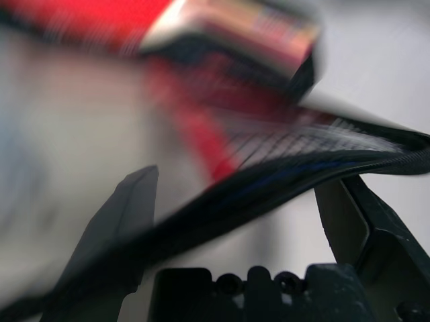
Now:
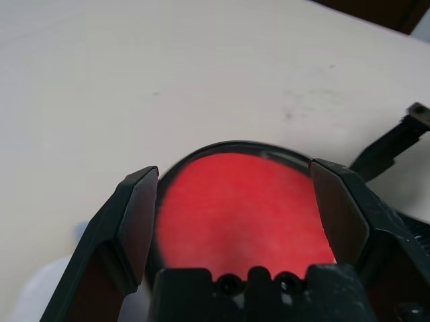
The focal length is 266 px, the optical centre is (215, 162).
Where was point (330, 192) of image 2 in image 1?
on the gripper
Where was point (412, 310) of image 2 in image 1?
on the gripper
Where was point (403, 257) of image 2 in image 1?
on the gripper
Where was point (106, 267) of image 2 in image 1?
on the gripper
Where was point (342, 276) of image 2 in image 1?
on the gripper
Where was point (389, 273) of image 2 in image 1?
on the gripper
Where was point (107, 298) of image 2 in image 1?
on the gripper
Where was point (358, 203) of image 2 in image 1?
on the gripper
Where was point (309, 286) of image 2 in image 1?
on the gripper
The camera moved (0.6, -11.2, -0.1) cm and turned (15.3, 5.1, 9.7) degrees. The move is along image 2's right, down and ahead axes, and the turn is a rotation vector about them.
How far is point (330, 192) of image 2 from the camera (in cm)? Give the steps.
In image 1: it moves with the camera, so can't triangulate
Estimated depth ≈ 10.5 cm
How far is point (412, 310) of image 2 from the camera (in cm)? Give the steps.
In image 1: it moves with the camera, so can't triangulate
Estimated depth ≈ 6.2 cm
